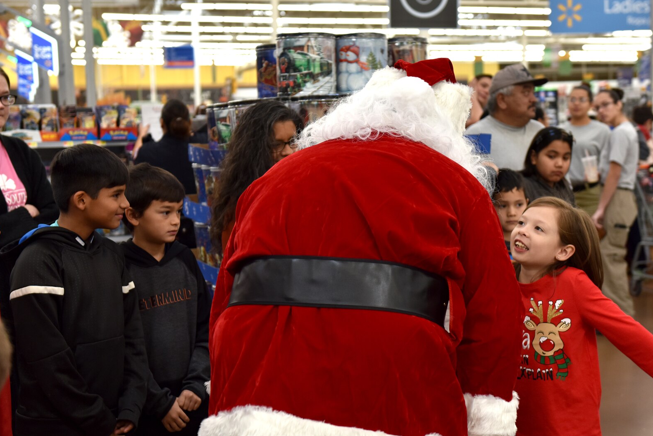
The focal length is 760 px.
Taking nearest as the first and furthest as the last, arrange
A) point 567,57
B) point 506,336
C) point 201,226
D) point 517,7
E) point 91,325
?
point 506,336, point 91,325, point 201,226, point 517,7, point 567,57

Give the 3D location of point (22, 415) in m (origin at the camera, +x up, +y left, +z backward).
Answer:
(-0.52, 0.80, -1.97)

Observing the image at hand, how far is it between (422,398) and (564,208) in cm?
102

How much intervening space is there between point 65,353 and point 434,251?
39.9 inches

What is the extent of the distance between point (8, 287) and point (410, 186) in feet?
4.98

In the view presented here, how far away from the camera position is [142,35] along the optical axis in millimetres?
11818

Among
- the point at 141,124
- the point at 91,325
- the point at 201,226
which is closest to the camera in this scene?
the point at 91,325

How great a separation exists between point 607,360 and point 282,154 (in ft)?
11.4

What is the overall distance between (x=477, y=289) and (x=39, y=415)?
118 cm

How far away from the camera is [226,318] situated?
1.60 meters

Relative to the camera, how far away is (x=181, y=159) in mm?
5090

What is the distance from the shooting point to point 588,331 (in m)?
2.20

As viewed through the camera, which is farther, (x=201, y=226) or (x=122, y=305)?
(x=201, y=226)

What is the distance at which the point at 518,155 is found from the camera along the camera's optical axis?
3.83 m

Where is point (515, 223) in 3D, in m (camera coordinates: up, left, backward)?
(-0.02, -0.74, -2.99)

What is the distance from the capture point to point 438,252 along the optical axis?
149 centimetres

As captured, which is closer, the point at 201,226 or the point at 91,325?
the point at 91,325

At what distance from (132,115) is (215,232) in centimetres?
312

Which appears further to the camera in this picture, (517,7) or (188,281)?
(517,7)

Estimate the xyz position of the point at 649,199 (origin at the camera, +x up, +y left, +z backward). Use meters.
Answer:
(0.16, -2.78, -6.57)

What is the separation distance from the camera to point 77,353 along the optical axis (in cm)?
200

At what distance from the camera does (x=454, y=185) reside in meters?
1.59

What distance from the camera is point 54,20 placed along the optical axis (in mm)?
16227
